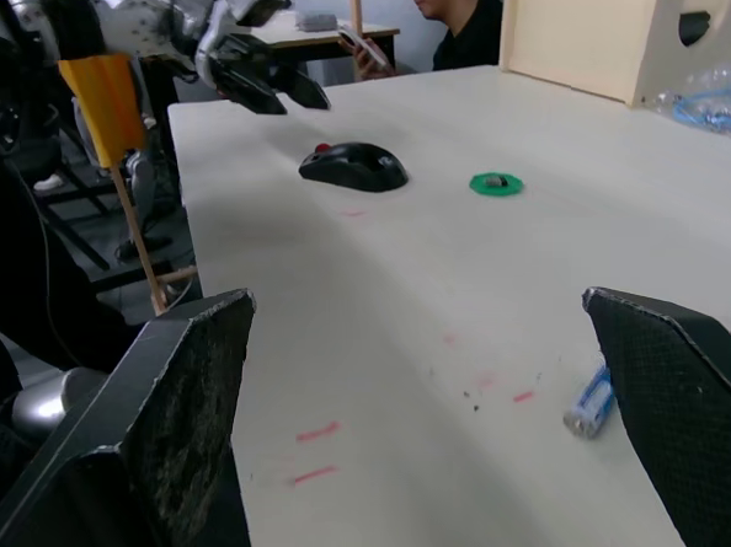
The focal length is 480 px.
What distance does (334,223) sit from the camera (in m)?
0.40

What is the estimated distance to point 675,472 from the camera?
0.238ft

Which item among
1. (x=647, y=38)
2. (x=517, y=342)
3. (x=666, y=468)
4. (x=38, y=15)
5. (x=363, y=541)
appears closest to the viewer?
(x=666, y=468)

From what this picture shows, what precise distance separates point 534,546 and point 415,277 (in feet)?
0.59

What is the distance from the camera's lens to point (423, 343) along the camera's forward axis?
0.865 ft

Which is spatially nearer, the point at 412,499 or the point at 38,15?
the point at 412,499

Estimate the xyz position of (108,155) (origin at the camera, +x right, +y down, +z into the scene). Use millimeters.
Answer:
(-629, -290, 1182)

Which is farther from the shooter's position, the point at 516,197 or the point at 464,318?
the point at 516,197

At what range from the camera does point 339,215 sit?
40.9 cm

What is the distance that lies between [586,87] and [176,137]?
1.973ft

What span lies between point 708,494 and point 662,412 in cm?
1.3

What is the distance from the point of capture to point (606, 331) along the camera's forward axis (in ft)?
0.31

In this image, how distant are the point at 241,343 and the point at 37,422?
1.283ft

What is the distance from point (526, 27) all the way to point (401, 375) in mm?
774

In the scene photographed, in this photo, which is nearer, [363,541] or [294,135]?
[363,541]

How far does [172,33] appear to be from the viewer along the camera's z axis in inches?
17.35

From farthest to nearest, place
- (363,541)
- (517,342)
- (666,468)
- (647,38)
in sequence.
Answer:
(647,38) → (517,342) → (363,541) → (666,468)

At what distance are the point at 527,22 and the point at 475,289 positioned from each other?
2.259 ft

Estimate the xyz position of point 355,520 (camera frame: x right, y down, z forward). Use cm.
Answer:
(-0.4, 9.3, 18.1)

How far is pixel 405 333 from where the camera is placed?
0.27 m

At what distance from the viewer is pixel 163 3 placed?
0.43 meters

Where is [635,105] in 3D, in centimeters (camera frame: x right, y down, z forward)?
(37.2, -23.2, 64.8)

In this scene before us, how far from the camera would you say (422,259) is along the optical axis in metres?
0.34
